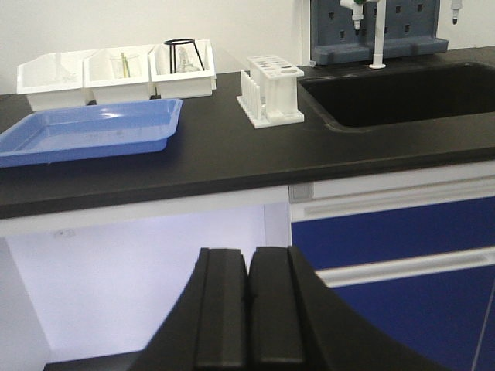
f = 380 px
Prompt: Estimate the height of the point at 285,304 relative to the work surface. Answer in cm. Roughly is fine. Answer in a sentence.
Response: The point at 285,304 is 19 centimeters above the work surface.

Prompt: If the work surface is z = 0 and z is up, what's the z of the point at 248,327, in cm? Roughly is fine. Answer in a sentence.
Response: The point at 248,327 is 19 centimeters above the work surface.

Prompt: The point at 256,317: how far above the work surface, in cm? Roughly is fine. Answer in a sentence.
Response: Measured up from the work surface, the point at 256,317 is at 19 centimeters.

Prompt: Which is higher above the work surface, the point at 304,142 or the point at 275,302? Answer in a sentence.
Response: The one that's higher is the point at 275,302.

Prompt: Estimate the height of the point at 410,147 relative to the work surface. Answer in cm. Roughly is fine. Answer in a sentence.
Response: The point at 410,147 is 0 centimeters above the work surface.

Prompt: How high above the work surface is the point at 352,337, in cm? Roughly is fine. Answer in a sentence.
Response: Relative to the work surface, the height of the point at 352,337 is 19 centimeters.

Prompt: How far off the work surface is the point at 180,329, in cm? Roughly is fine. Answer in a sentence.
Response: Measured up from the work surface, the point at 180,329 is at 19 centimeters.

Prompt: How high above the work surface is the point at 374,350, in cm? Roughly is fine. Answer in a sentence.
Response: Relative to the work surface, the height of the point at 374,350 is 19 centimeters.

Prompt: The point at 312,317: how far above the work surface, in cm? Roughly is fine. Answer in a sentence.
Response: Relative to the work surface, the height of the point at 312,317 is 19 centimeters.

